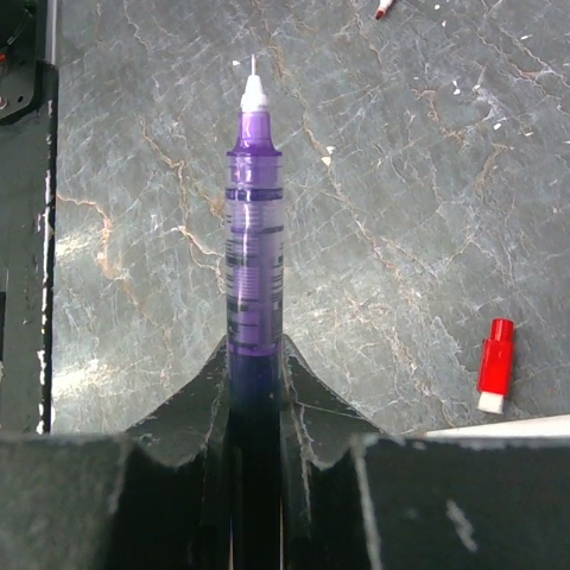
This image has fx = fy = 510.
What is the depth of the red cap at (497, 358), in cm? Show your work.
True span ≈ 4.1 cm
Endpoints: (489, 412), (504, 319)
Span in pixels = √((504 - 489)² + (412 - 319)²) = 94 px
Distance = focal length · true span / span in pixels = 510 · 4.1 / 94 = 22.2 cm
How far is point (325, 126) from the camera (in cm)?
30.5
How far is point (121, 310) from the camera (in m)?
0.330
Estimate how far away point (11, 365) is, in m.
0.357
